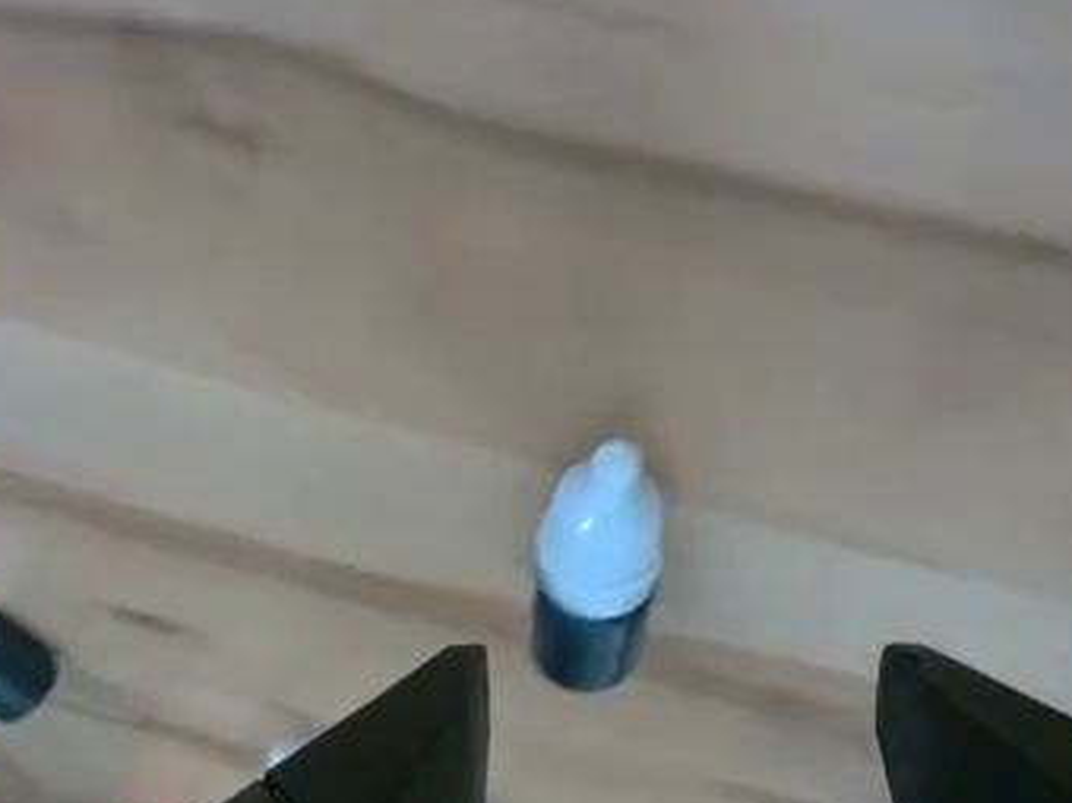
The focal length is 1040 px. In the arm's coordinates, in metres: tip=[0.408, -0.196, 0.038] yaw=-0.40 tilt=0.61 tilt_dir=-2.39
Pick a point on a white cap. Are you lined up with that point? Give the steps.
White cap: at (602, 516)
Going straight down, the gripper lands at: (777, 430)
Error right in the image ≈ -0.020 m
Error up in the image ≈ -0.009 m
Image right, in the arm's axes = (cos(yaw), sin(yaw)) = (cos(-0.40), sin(-0.40)) = (0.921, -0.389)
Image up, in the arm's axes = (-sin(yaw), cos(yaw)) = (0.389, 0.921)
Move = error right × image right + error up × image up = -0.020 × (0.921, -0.389) + (-0.009) × (0.389, 0.921) = (-0.022, -0.001) m
Target = tip + move = (0.408, -0.196) + (-0.022, -0.001) = (0.386, -0.197) m
Length of the move = √((-0.022)² + (-0.001)²) = 0.022 m
Lined up (within 0.02 m)? 0.022 ≥ 0.02, so no
